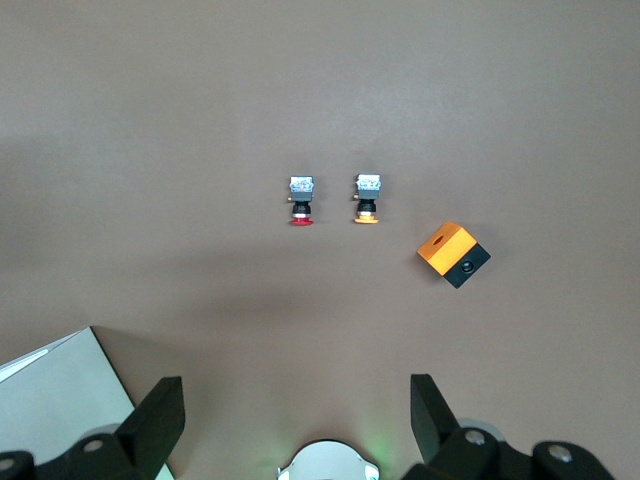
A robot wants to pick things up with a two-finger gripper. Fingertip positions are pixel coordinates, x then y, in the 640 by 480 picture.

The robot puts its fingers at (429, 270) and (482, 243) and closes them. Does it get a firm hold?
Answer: Yes

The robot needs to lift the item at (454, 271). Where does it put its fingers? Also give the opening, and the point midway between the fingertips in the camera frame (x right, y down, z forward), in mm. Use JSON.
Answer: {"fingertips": [[431, 273], [477, 237]], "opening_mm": 88, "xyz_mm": [205, 22, 600]}

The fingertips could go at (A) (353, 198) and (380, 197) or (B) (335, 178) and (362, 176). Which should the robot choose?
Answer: A

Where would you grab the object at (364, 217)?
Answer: [[350, 198], [383, 198]]

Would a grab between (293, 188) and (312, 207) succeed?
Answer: No

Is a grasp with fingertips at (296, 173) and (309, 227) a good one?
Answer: Yes

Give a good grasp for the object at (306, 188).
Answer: [[286, 200], [318, 200]]

